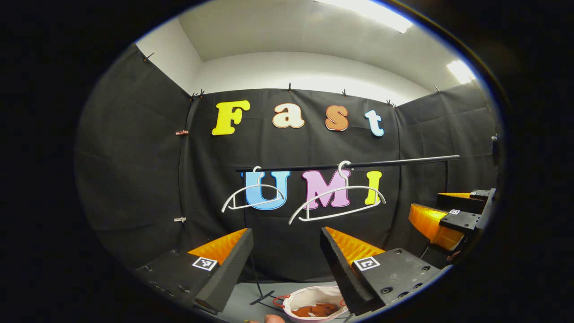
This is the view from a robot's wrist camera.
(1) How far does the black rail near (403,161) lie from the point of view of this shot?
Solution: 32.5 centimeters
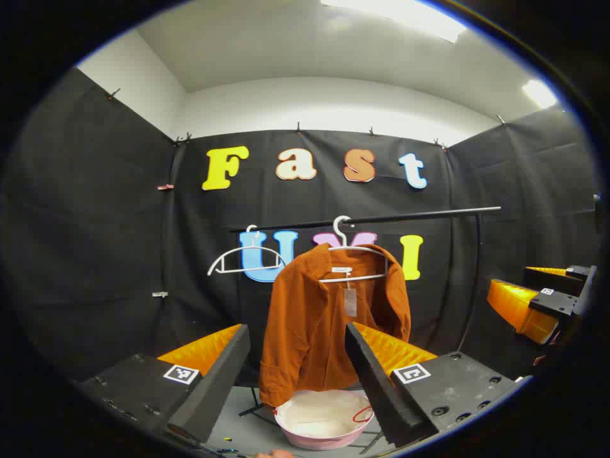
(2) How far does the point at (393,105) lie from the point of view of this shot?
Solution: 136.6 centimeters
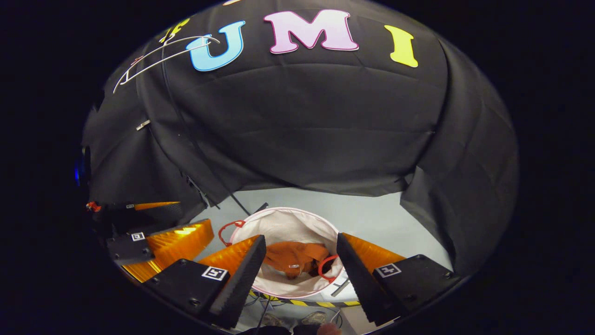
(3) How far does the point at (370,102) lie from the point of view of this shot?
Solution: 51.0 centimeters
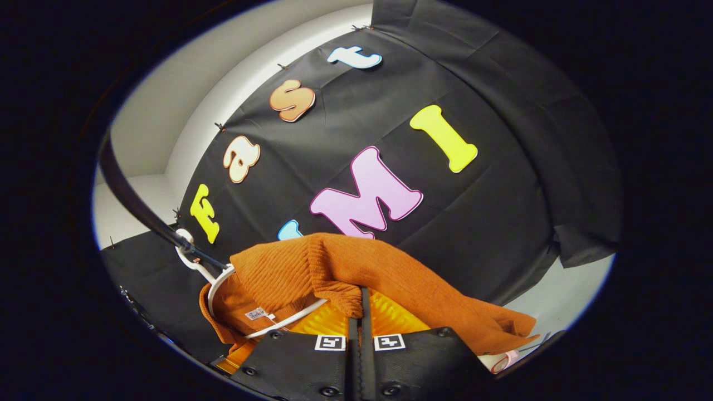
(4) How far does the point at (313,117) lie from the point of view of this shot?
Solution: 67.3 centimeters
